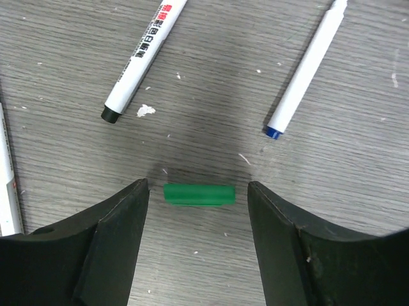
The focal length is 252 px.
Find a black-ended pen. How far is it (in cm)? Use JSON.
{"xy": [143, 54], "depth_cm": 12.8}
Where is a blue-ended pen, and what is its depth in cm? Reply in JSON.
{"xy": [307, 70], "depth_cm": 13.3}
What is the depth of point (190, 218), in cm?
16.0
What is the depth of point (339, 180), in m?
0.154
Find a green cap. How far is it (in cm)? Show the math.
Pixel: (199, 193)
Opposite edges: (163, 194), (235, 196)
Span in pixels = sqrt((235 - 163)^2 + (196 - 194)^2) = 72 px
Physical span: about 4.2 cm
Distance from the camera = focal length * physical span / span in pixels = 252 * 4.2 / 72 = 14.7 cm
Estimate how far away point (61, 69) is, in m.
0.139
